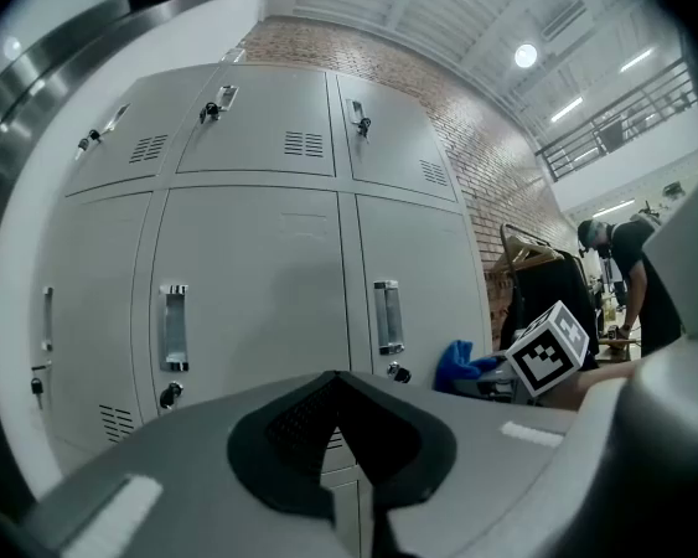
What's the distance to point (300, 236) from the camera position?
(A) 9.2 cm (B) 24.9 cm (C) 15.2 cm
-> B
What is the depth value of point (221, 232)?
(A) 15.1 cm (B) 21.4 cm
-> B
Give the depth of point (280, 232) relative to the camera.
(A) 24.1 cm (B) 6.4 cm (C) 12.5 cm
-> A
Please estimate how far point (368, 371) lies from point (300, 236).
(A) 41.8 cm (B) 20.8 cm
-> B
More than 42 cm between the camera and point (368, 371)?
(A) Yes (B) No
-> B
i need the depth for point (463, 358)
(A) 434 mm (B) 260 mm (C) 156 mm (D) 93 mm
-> B
